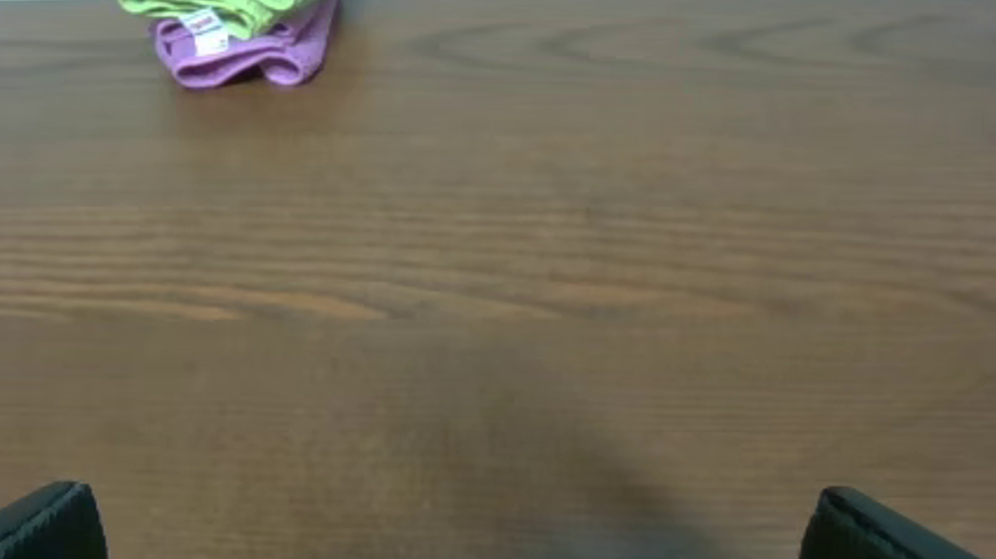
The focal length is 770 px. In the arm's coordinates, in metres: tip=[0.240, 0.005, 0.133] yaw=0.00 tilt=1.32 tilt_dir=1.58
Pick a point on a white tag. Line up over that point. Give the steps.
White tag: at (200, 22)
Going straight down, the gripper lands: below the image
Gap right in the image ≈ -0.151 m
Gap up in the image ≈ 0.389 m
Image right, in the arm's axes = (cos(yaw), sin(yaw)) = (cos(0.00), sin(0.00)) = (1.000, 0.000)
Image up, in the arm's axes = (-sin(yaw), cos(yaw)) = (0.000, 1.000)
Move = gap right · image right + gap up · image up = -0.151 · (1.000, 0.000) + 0.389 · (0.000, 1.000) = (-0.151, 0.389) m
Goal = tip + move = (0.240, 0.005) + (-0.151, 0.389) = (0.089, 0.394) m
Length of the move = √((-0.151)² + 0.389²) = 0.417 m
Lined up before moving (within 0.02 m)? 0.417 ≥ 0.02, so no
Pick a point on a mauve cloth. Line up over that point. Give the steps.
Mauve cloth: at (285, 52)
Going straight down, the gripper lands: below the image
Gap right in the image ≈ -0.100 m
Gap up in the image ≈ 0.380 m
Image right, in the arm's axes = (cos(yaw), sin(yaw)) = (cos(0.00), sin(0.00)) = (1.000, 0.000)
Image up, in the arm's axes = (-sin(yaw), cos(yaw)) = (0.000, 1.000)
Move = gap right · image right + gap up · image up = -0.100 · (1.000, 0.000) + 0.380 · (0.000, 1.000) = (-0.100, 0.380) m
Goal = tip + move = (0.240, 0.005) + (-0.100, 0.380) = (0.140, 0.385) m
Length of the move = √((-0.100)² + 0.380²) = 0.393 m
Lined up before moving (within 0.02 m)? 0.393 ≥ 0.02, so no
